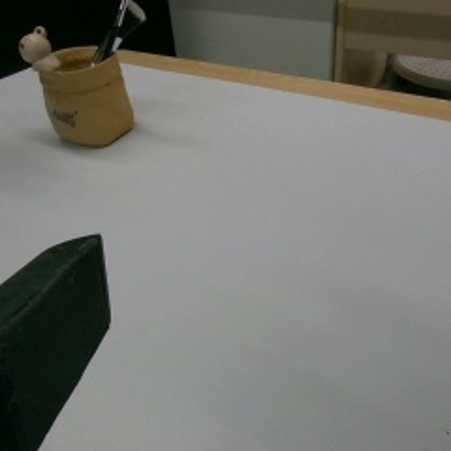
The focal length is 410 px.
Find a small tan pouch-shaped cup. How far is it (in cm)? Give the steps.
Location: (89, 108)
Endpoints: (71, 47), (99, 144)
Apparent span = sqrt((99 - 71)^2 + (144 - 47)^2) = 101 px
Physical span: about 10.2 cm
Distance = focal length * physical span / apparent span = 410 * 10.2 / 101 = 41.4 cm
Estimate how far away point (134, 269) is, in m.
0.272
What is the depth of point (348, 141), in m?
0.382
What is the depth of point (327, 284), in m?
0.251
